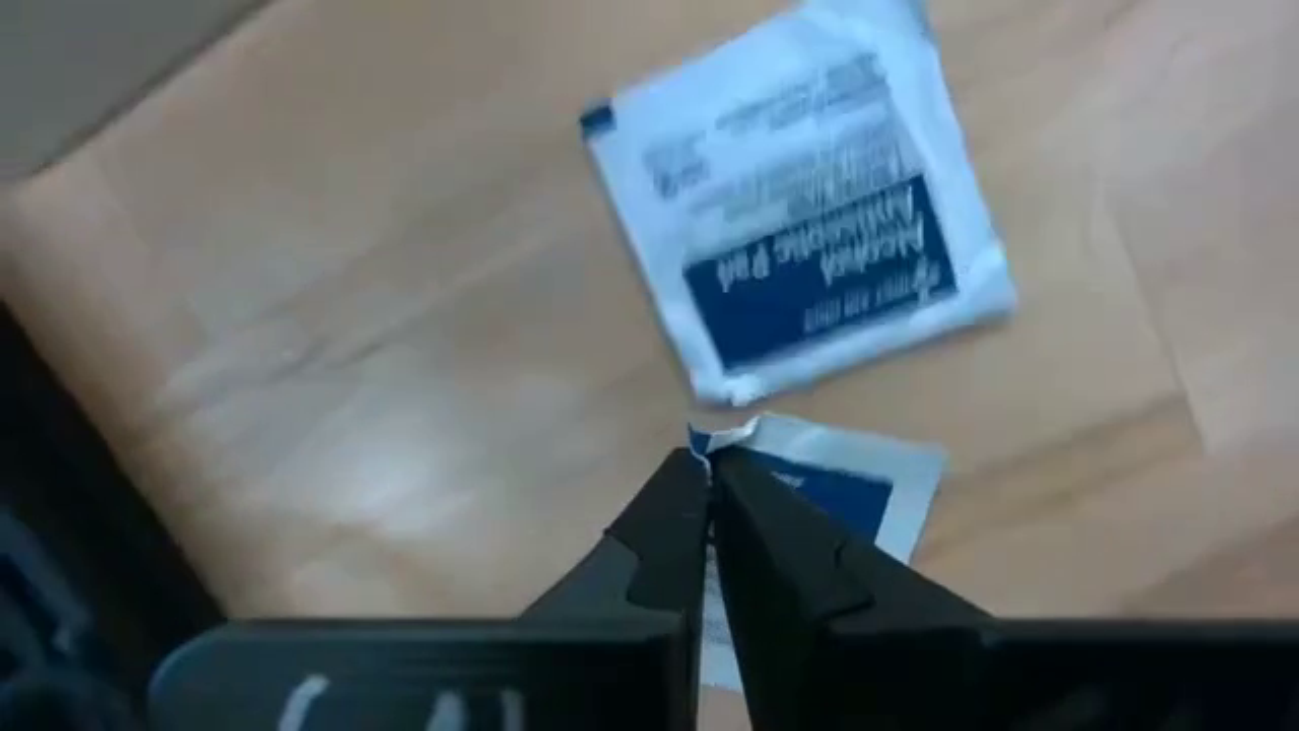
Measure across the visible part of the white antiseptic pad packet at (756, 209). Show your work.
True size: about 4.8 cm
Opposite edges: (636, 252), (961, 137)
Apparent size = sqrt((961 - 636)^2 + (252 - 137)^2) = 345 px
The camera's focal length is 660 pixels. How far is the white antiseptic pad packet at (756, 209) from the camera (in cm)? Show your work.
Depth = focal length * true size / apparent size = 660 * 4.8 / 345 = 9.2 cm
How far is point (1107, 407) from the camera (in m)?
0.096
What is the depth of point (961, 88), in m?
0.087
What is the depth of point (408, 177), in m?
0.100
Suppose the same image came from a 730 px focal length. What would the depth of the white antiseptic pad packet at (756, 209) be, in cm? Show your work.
Depth = focal length * true size / apparent size = 730 * 4.8 / 345 = 10.2 cm
